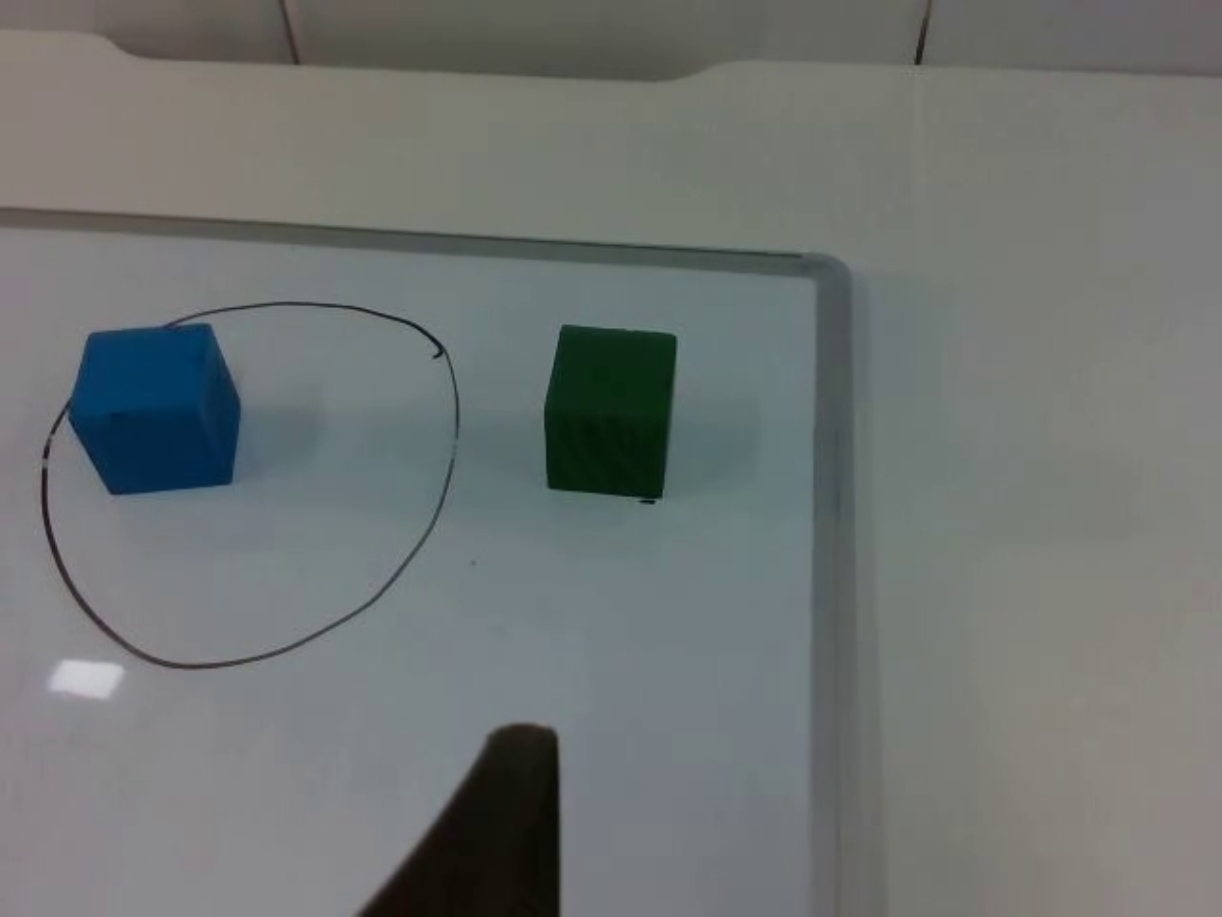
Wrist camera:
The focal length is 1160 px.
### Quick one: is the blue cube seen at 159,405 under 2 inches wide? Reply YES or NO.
NO

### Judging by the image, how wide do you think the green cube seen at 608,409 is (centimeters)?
4.9 centimeters

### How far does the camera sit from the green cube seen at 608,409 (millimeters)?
450 millimeters

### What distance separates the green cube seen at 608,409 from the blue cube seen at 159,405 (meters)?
0.174 meters

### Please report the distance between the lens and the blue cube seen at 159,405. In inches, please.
17.9 inches

